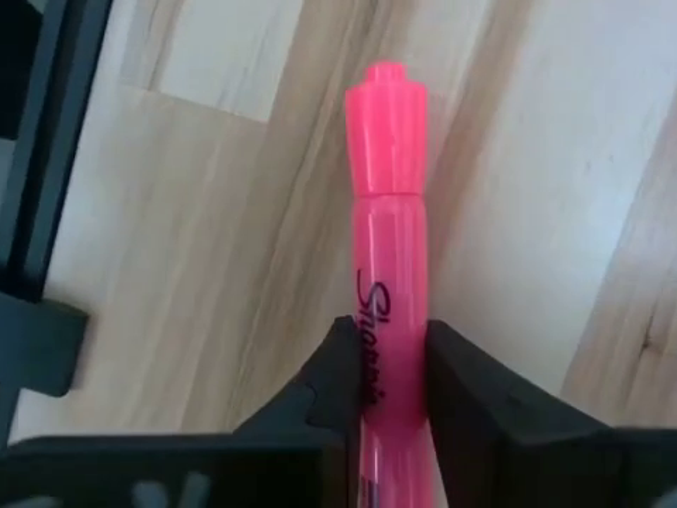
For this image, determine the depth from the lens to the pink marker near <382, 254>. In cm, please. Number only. 9
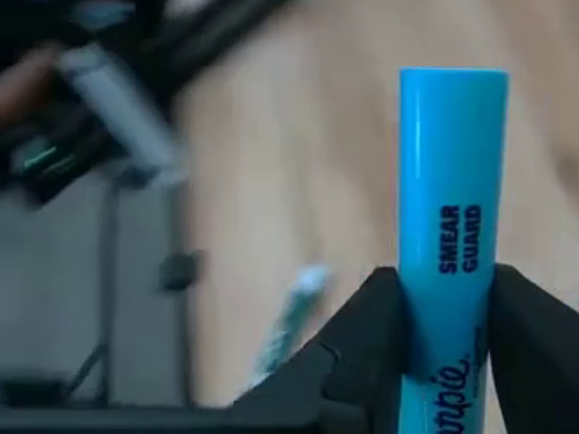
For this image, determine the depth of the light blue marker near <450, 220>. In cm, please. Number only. 9
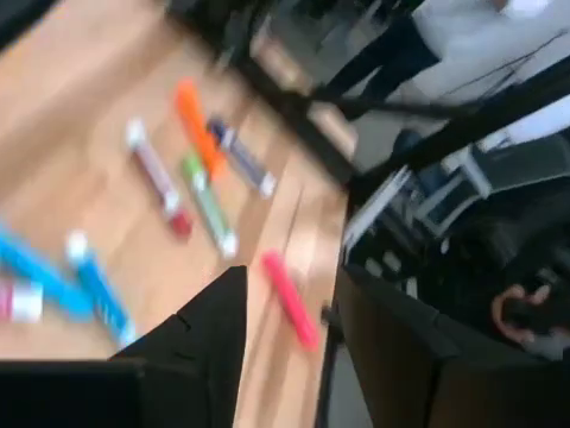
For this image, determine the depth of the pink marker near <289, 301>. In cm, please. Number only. 44
